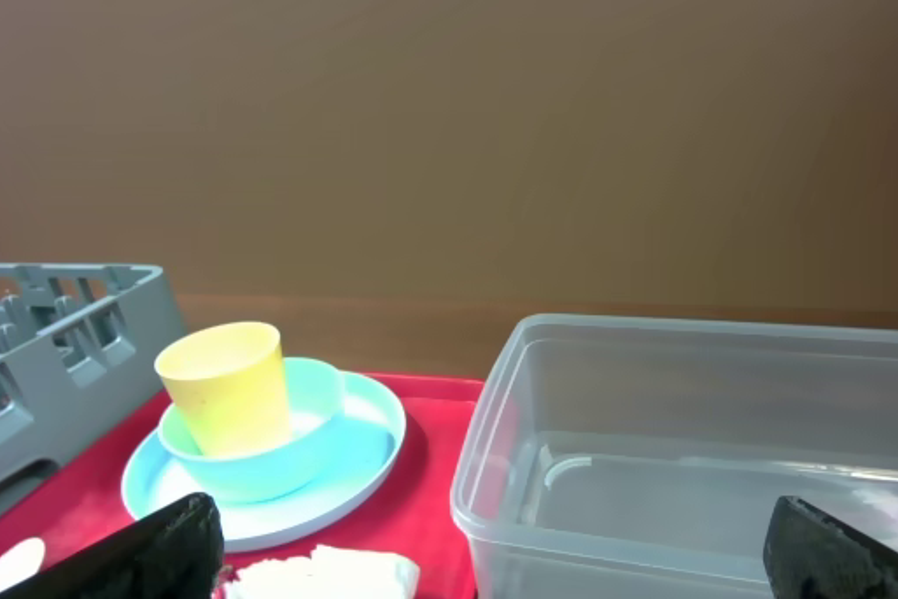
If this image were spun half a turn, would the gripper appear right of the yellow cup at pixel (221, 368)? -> No
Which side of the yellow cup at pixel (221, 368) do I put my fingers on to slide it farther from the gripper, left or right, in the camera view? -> Right
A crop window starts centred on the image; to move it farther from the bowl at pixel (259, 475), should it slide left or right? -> Right
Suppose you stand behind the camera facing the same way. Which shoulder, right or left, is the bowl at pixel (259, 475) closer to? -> Left
